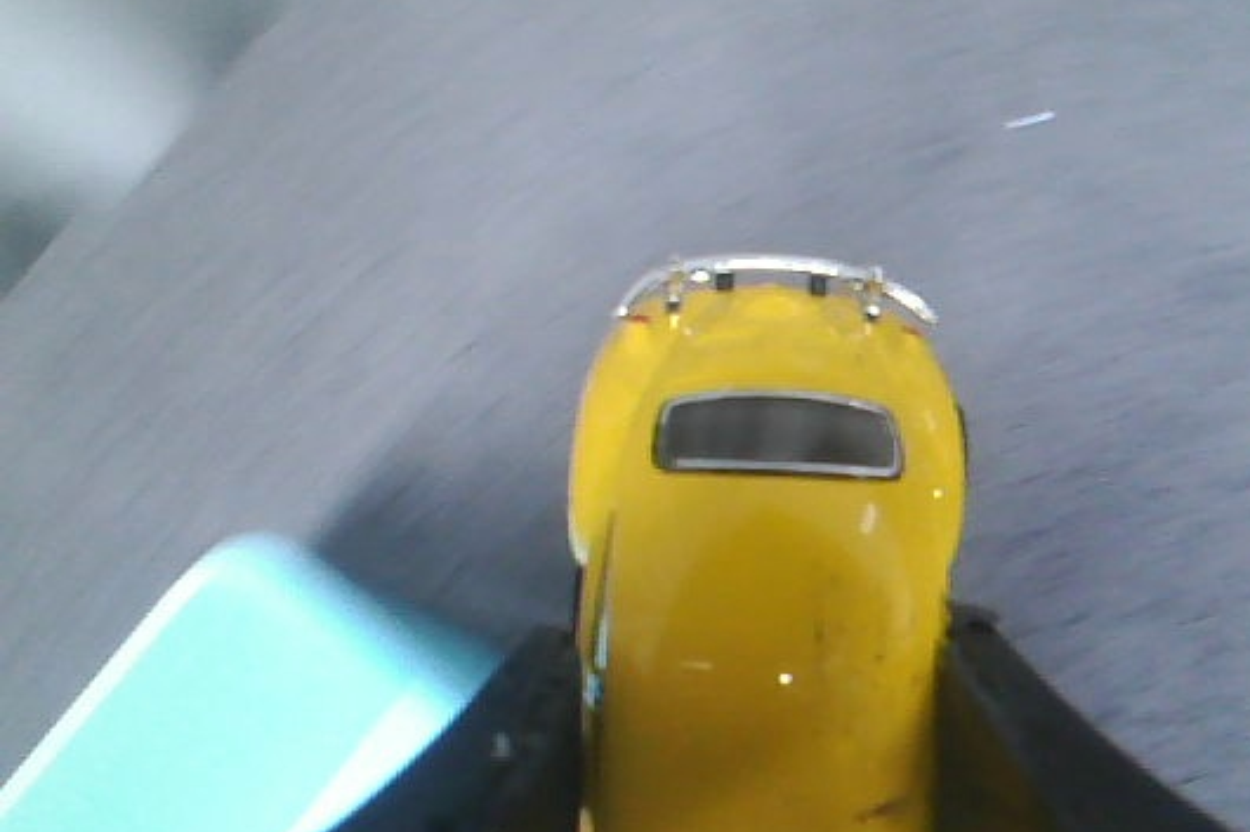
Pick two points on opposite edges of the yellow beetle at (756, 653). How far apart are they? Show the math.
Physical span ≈ 3.4 cm
Edge pixels: (580, 651), (936, 657)
Apparent span = √((936 - 580)² + (657 - 651)²) = 356 px
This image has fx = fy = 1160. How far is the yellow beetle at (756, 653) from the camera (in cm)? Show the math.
Distance from the camera = focal length · physical span / apparent span = 1160 · 3.4 / 356 = 11.1 cm
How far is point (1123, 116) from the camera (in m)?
0.326
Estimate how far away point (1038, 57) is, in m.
0.334
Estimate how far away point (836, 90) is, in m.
0.339
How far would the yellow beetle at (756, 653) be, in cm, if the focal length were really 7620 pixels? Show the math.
Distance from the camera = focal length · physical span / apparent span = 7620 · 3.4 / 356 = 72.8 cm
